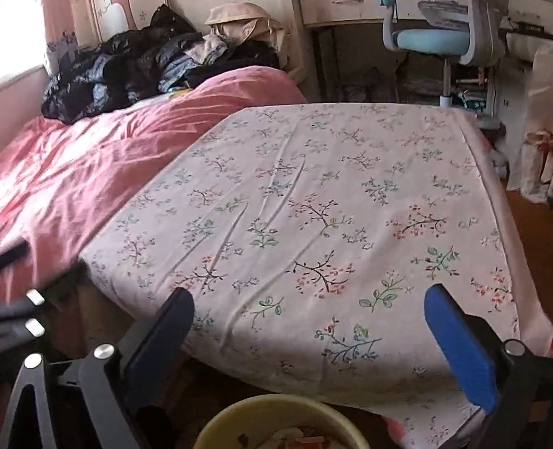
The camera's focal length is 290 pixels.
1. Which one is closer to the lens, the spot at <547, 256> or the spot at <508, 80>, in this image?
spot at <547, 256>
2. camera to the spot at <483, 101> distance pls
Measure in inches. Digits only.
41.0
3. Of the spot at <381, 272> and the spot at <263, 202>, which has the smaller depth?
spot at <381, 272>
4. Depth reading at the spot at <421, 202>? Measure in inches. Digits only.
10.5
